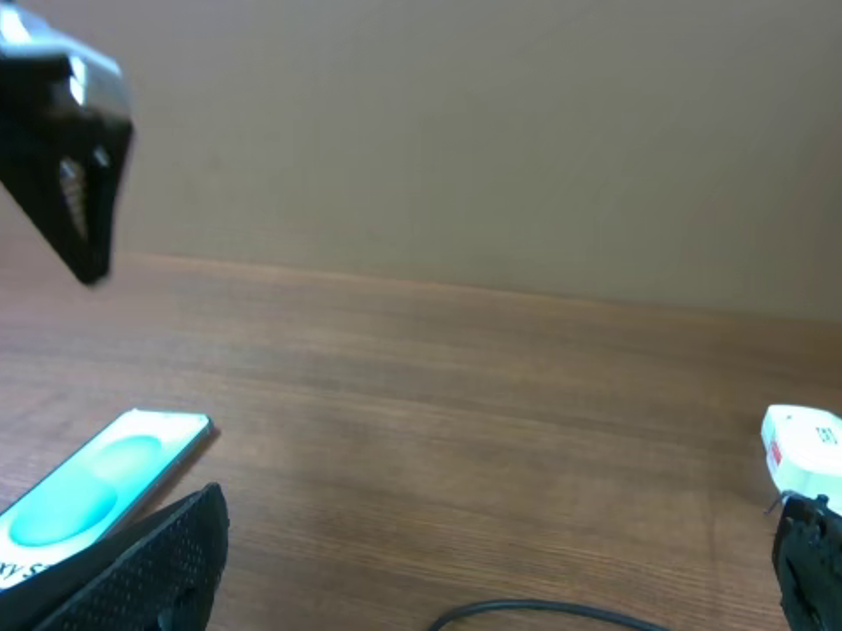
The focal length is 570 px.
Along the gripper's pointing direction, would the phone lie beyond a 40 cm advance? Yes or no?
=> no
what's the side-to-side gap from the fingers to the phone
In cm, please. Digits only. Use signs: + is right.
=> -24.4
